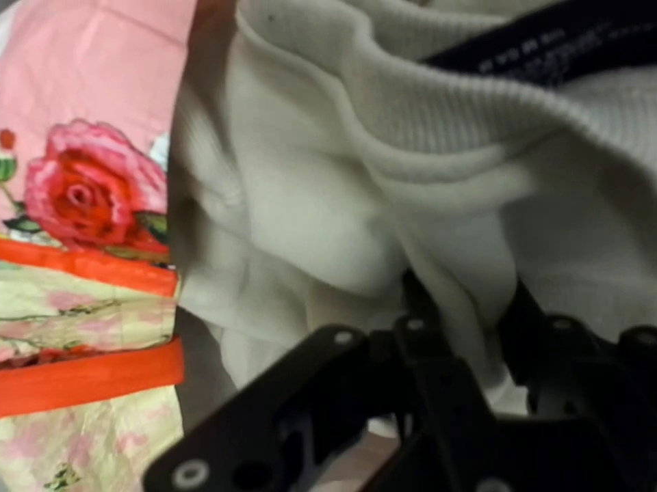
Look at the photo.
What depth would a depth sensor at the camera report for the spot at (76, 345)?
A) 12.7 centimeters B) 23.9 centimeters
B

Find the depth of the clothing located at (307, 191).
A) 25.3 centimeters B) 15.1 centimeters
B

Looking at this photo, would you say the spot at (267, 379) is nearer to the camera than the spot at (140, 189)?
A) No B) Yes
B

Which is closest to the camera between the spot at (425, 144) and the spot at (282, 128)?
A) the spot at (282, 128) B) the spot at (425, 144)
B

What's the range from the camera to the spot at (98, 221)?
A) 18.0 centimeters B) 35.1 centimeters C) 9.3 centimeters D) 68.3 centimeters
A

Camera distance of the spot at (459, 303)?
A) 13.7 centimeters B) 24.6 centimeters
A

